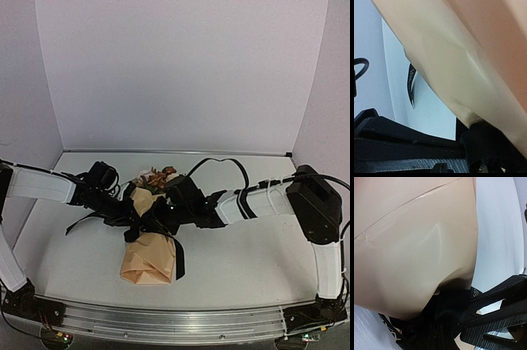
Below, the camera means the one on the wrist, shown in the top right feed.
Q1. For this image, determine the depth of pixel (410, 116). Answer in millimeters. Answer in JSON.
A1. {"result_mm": 410}

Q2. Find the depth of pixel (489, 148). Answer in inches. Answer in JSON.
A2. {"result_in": 3.5}

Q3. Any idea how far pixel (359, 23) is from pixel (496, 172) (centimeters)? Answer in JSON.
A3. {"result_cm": 55.0}

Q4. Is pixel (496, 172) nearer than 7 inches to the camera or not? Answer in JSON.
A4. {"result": true}

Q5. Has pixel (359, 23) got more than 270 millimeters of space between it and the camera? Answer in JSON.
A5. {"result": true}

